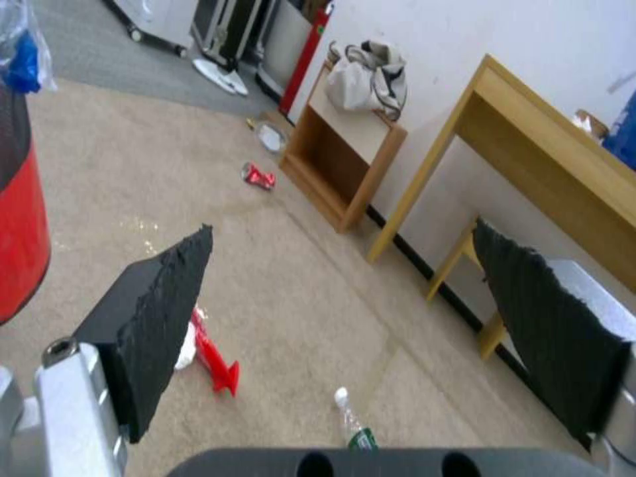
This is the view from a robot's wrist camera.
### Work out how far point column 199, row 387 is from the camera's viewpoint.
roughly 0.618 m

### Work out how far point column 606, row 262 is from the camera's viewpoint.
roughly 1.466 m

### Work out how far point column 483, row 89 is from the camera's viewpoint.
roughly 1.292 m

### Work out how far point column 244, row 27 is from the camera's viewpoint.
roughly 2.141 m

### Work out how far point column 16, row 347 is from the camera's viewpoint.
roughly 0.485 m

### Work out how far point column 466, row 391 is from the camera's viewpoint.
roughly 1.243 m

